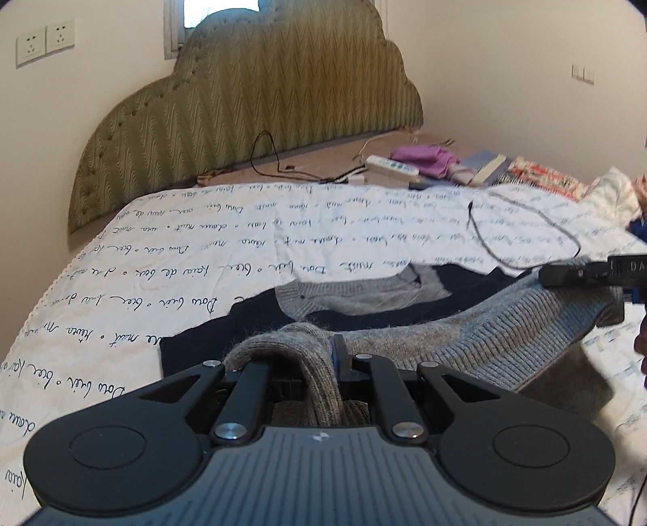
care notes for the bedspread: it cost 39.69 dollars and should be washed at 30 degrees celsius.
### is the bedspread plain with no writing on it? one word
no

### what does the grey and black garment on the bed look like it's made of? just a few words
soft knitted yarn

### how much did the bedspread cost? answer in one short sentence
the bedspread cost 39.69 dollars.

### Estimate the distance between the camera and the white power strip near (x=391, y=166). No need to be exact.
89 centimetres

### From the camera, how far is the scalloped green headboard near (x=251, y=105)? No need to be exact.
87 centimetres

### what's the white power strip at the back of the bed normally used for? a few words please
plugging in several electrical devices

